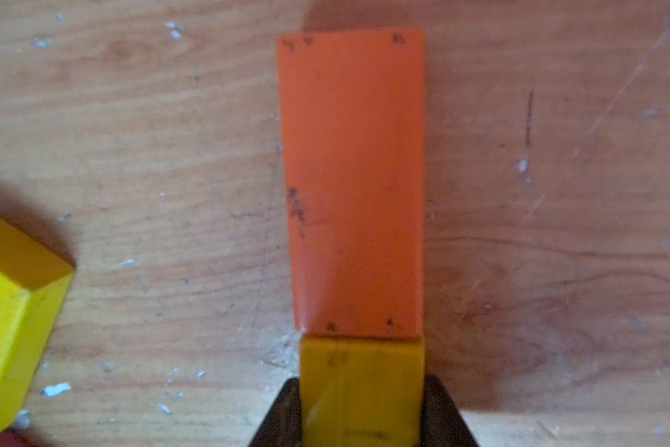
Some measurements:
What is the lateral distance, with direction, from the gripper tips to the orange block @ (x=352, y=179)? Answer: left: 3 millimeters
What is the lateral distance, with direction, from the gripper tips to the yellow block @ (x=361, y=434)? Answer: left: 1 millimeter
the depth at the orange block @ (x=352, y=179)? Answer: 73 millimeters
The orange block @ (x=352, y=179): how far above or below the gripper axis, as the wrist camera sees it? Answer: up: 57 millimeters
